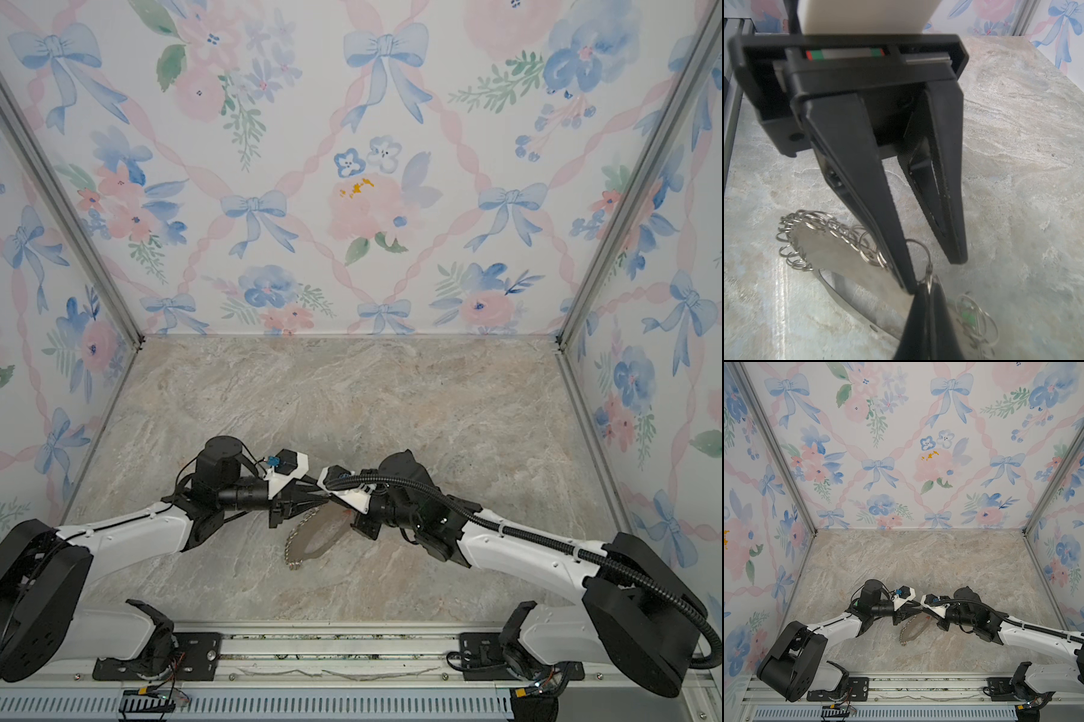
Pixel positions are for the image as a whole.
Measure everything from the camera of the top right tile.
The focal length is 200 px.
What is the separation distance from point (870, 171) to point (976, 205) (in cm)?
22.2

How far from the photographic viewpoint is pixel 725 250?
0.752ft

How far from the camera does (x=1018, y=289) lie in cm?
21.5

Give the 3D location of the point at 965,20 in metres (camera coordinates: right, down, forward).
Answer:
(0.181, -0.441, 0.576)

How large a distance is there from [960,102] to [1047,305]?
0.24 metres

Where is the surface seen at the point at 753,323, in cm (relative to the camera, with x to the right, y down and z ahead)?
(-13.2, 12.0, 19.7)

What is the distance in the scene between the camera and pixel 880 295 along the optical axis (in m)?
0.20

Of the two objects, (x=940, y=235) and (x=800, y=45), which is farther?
(x=940, y=235)

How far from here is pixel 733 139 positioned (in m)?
0.32

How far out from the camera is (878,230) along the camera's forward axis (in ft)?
0.27

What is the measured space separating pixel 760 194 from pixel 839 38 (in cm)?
23.6

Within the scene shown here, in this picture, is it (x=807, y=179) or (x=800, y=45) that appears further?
(x=807, y=179)

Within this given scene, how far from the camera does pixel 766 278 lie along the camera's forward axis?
216 mm

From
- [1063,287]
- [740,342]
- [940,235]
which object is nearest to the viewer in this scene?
[940,235]

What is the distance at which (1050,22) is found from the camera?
52.6 centimetres

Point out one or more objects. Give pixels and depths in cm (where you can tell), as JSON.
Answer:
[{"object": "marbled bench", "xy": [1061, 218], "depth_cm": 26.4}, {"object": "flat grey oval keyring", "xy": [842, 259]}]

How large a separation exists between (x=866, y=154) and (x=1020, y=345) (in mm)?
235

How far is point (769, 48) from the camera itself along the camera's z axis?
0.08m
